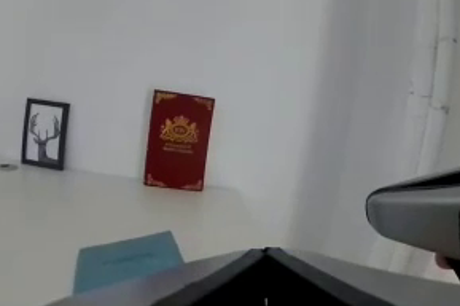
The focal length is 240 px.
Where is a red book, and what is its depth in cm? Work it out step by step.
Location: (179, 141)
Endpoints: (148, 137), (208, 144)
Span in the image = sqrt((208 - 148)^2 + (144 - 137)^2) = 60 px
Actual span ≈ 17.1 cm
Distance from the camera = focal length * actual span / span in the image = 240 * 17.1 / 60 = 68.4 cm
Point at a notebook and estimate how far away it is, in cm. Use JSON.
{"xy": [128, 260], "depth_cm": 29.5}
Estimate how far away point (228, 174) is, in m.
0.731
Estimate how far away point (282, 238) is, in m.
0.788
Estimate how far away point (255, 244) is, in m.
0.443
